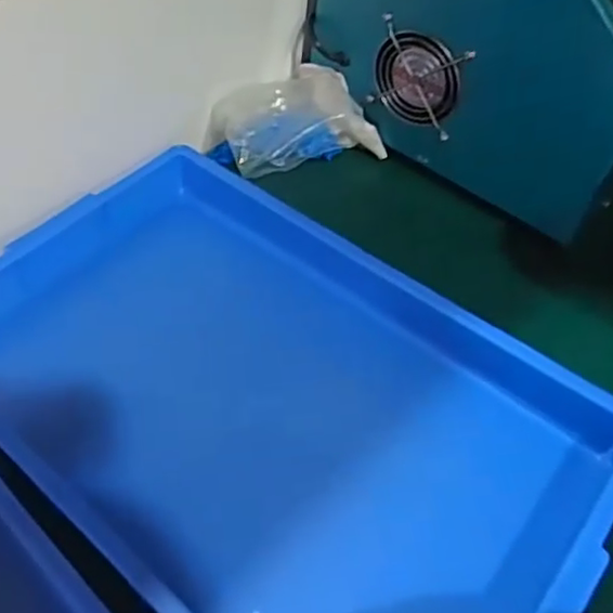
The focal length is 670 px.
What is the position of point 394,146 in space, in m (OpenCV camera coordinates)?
(0.083, -0.159, 0.666)

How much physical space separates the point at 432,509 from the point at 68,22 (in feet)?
1.513

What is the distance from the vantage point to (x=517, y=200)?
0.600m

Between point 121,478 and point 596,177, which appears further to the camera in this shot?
point 596,177

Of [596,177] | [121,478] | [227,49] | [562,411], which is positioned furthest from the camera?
[227,49]

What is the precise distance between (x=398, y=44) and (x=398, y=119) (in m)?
0.072

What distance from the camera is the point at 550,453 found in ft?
1.593

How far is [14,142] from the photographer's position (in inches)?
20.32

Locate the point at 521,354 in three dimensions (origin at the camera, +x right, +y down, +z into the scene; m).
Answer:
(0.142, 0.031, 0.479)

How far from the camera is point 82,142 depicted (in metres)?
0.565

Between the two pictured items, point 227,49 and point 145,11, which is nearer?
point 145,11

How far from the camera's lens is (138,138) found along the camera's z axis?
0.600 meters

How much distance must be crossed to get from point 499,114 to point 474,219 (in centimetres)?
9.8

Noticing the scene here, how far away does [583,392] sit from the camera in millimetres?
464

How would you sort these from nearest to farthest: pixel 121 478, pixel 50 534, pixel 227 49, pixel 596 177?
pixel 50 534 → pixel 121 478 → pixel 596 177 → pixel 227 49

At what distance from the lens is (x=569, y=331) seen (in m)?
0.548

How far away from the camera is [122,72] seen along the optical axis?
560 millimetres

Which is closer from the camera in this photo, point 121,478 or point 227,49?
point 121,478

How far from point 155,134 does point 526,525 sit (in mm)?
436

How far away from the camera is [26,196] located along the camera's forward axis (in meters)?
0.543

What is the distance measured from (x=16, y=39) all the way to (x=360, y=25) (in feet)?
0.999

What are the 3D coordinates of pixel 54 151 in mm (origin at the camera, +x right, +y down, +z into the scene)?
(-220, -135, 548)

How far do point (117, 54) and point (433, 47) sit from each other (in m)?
0.270
